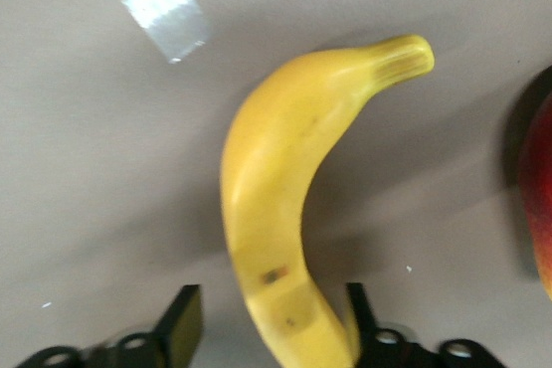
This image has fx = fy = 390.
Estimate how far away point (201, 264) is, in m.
0.202
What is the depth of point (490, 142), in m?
0.188
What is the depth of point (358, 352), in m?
0.119
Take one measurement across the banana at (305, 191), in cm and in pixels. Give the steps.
Real size ≈ 13.6 cm
Edges: (265, 343), (344, 48)
Size in pixels = √((344 − 265)² + (343 − 48)²) = 305 px
